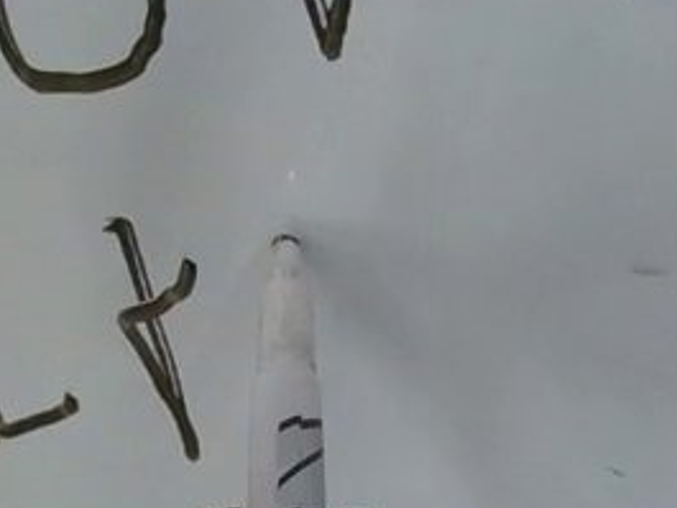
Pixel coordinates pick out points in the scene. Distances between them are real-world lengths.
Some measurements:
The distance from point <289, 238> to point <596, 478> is 78 mm.
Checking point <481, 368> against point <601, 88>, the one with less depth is point <601, 88>.
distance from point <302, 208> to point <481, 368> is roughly 44 mm
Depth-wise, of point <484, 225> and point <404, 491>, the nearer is point <484, 225>.
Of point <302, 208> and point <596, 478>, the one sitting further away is point <596, 478>.
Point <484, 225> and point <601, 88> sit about 28 mm from each other.
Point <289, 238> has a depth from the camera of 180 mm.
